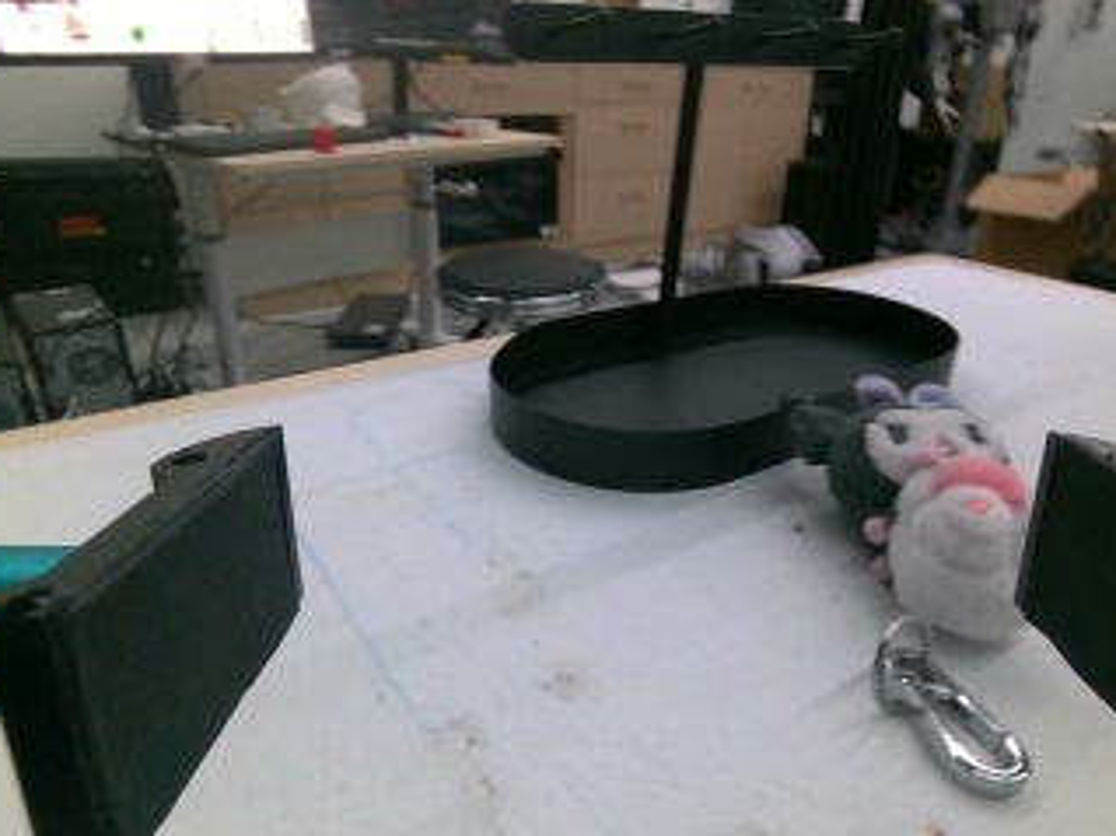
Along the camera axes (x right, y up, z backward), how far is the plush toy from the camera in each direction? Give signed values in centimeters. [11.4, -2.5, -24.7]
